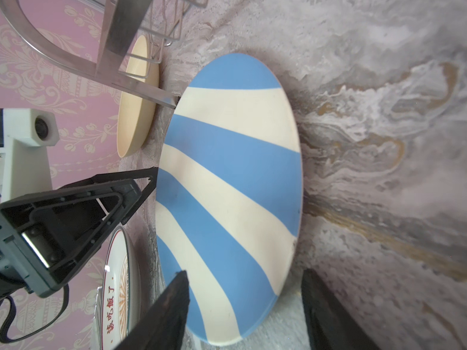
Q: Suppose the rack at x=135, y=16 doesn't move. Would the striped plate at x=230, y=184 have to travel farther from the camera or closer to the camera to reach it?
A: Closer.
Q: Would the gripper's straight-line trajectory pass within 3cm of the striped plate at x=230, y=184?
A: Yes.
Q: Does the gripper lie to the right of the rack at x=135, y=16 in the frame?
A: Yes.
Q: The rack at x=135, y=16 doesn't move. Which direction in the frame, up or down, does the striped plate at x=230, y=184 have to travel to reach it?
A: Up.
